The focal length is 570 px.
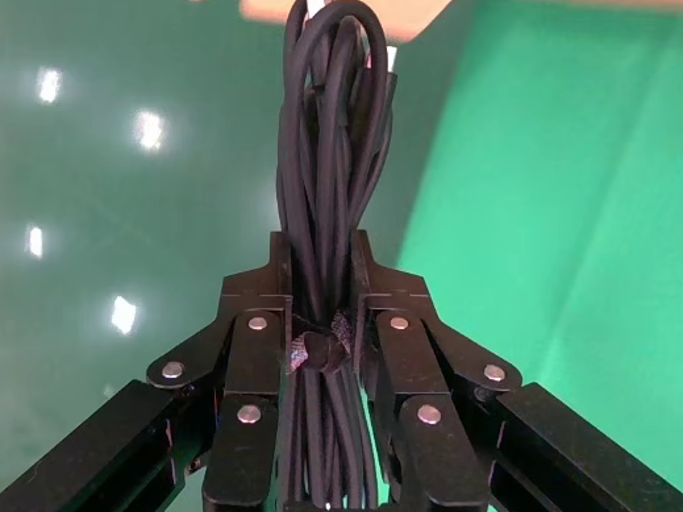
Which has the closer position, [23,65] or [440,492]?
[440,492]

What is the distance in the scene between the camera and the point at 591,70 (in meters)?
0.332

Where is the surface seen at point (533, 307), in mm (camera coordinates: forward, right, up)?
(373, 119, -32)

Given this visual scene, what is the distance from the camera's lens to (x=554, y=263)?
362mm

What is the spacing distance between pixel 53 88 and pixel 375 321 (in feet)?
2.166

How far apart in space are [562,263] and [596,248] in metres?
0.022

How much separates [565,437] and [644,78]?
0.934ft

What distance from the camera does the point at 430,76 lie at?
0.382m

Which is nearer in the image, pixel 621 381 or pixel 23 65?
pixel 621 381

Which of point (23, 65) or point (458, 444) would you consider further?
point (23, 65)

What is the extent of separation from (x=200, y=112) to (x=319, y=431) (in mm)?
414

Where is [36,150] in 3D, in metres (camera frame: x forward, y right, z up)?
(0.689, -0.388, 0.134)

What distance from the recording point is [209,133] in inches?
19.84

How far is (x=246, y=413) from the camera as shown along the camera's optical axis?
0.305 ft

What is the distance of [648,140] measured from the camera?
324mm

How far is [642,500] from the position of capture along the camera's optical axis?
0.280 feet

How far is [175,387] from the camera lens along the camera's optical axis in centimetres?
10.1
